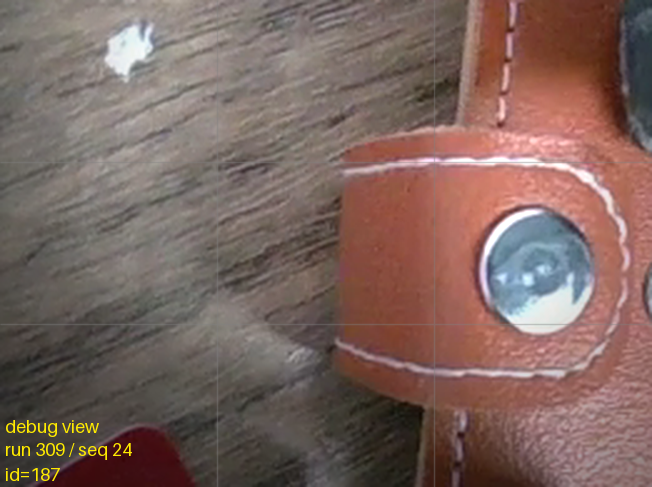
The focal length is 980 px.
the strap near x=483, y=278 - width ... 24 millimetres
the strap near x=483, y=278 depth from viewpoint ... 76 millimetres
